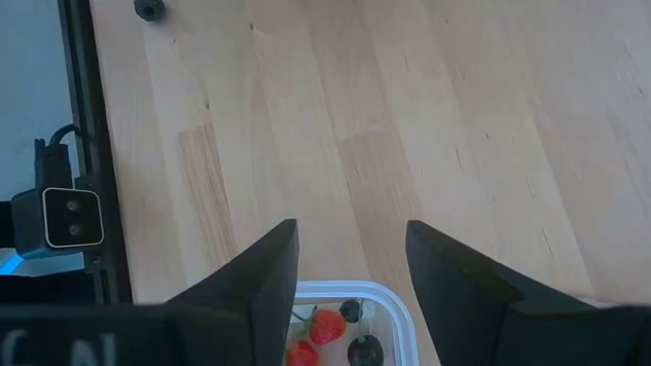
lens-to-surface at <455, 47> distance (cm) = 25
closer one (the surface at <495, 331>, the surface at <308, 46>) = surface at <495, 331>
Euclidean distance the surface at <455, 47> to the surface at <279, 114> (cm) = 14
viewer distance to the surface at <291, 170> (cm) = 26
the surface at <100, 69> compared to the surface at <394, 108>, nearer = surface at <394, 108>
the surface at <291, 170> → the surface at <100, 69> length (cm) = 20
